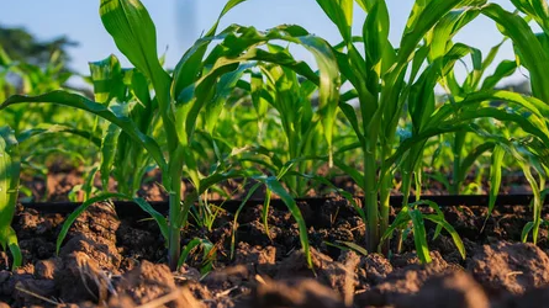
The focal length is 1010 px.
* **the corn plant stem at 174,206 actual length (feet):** 0.5
